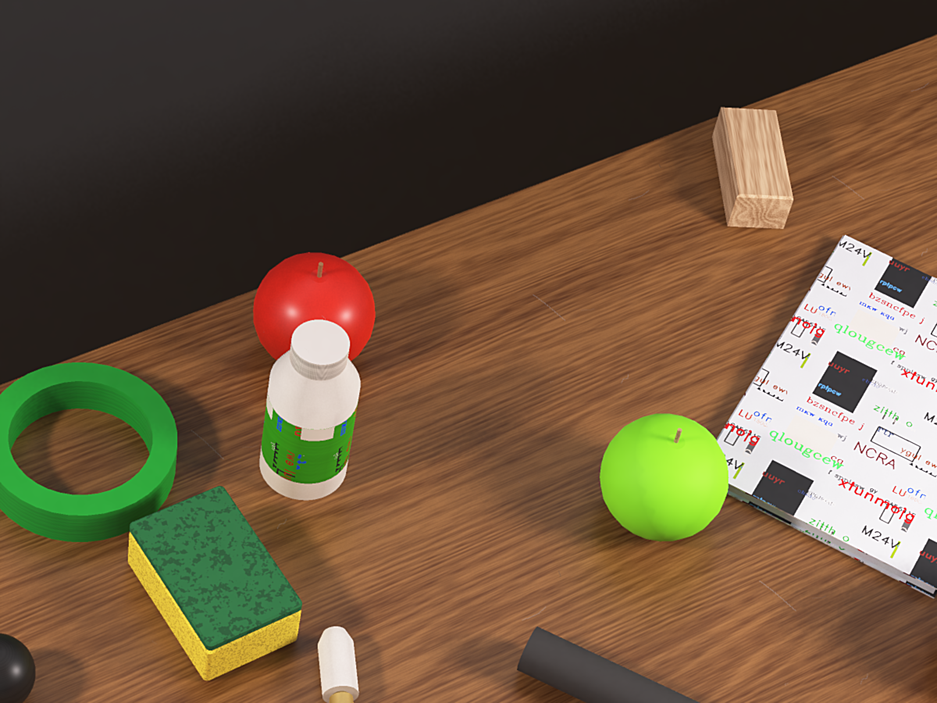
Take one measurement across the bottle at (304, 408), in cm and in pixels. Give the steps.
True size ≈ 4.7 cm
Edge pixels: (266, 403), (355, 415)
Apparent size = √((355 − 266)² + (415 − 403)²) = 90 px
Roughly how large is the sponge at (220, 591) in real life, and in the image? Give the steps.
True size ≈ 9.1 cm
Edge pixels: (167, 508), (262, 655)
Apparent size = √((262 − 167)² + (655 − 508)²) = 175 px
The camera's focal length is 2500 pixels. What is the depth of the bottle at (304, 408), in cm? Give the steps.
Distance = focal length × true size / apparent size = 2500 × 4.7 / 90 = 130.6 cm
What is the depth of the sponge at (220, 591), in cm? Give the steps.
Distance = focal length × true size / apparent size = 2500 × 9.1 / 175 = 130.0 cm
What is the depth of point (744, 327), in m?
1.48
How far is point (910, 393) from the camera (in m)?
1.45
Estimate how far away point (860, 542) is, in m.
1.37
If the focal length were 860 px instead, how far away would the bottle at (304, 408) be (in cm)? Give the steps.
Distance = focal length × true size / apparent size = 860 × 4.7 / 90 = 44.9 cm
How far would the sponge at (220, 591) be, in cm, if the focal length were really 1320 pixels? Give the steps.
Distance = focal length × true size / apparent size = 1320 × 9.1 / 175 = 68.6 cm
